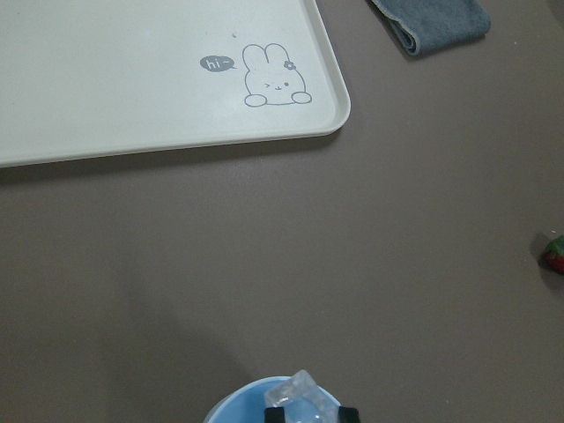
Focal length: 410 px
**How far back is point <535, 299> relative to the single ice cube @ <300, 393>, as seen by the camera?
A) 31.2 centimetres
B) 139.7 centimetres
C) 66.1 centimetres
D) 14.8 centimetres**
D) 14.8 centimetres

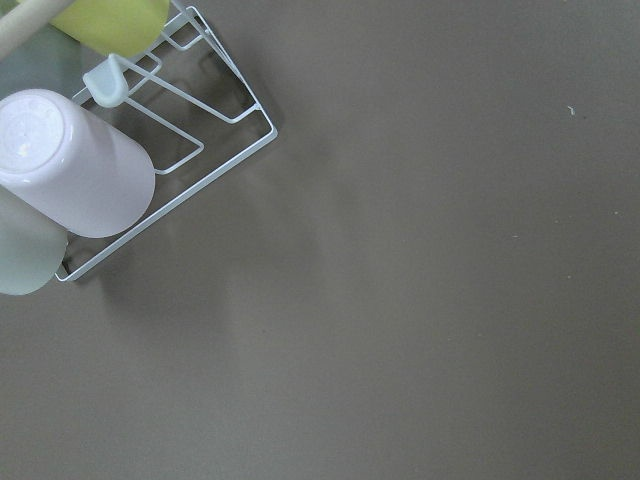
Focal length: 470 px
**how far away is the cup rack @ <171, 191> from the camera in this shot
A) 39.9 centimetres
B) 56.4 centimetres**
A) 39.9 centimetres

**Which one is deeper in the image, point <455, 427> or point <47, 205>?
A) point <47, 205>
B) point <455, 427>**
B) point <455, 427>

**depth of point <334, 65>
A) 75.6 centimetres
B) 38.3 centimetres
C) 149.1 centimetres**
B) 38.3 centimetres

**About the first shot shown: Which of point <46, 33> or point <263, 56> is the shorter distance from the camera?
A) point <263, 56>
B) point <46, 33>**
B) point <46, 33>

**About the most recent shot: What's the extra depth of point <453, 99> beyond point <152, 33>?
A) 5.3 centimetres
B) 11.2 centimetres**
A) 5.3 centimetres

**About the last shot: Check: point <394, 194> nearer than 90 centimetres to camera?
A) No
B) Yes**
B) Yes

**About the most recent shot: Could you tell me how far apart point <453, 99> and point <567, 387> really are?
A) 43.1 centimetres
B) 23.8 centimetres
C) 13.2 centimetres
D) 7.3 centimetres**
B) 23.8 centimetres

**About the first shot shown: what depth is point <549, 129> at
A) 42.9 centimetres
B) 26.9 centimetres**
A) 42.9 centimetres

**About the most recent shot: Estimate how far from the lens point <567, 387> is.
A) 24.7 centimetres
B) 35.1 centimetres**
B) 35.1 centimetres

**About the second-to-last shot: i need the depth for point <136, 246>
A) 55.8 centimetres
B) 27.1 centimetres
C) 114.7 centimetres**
B) 27.1 centimetres

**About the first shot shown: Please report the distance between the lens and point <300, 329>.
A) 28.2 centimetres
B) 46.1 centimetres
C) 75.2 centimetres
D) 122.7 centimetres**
A) 28.2 centimetres

